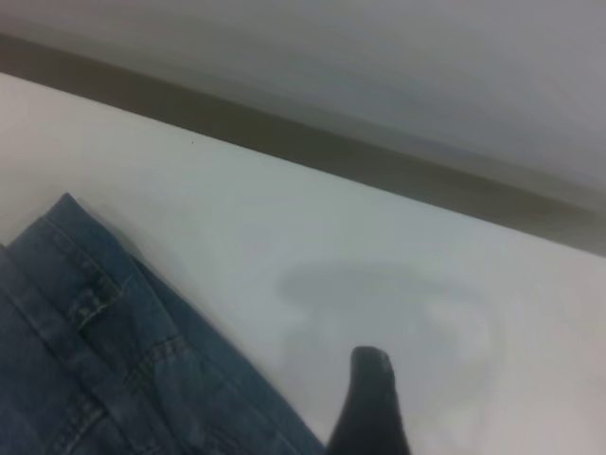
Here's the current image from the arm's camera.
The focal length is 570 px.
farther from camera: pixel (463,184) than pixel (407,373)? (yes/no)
Yes.

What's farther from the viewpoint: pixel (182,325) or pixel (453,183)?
Pixel (453,183).

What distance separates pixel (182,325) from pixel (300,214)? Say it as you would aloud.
Eleven centimetres.

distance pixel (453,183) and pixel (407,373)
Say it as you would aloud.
Forty-one centimetres.

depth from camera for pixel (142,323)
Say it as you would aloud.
Thirty-eight centimetres.

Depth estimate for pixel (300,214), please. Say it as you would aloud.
Forty-two centimetres.

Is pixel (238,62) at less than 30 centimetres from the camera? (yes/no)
No.

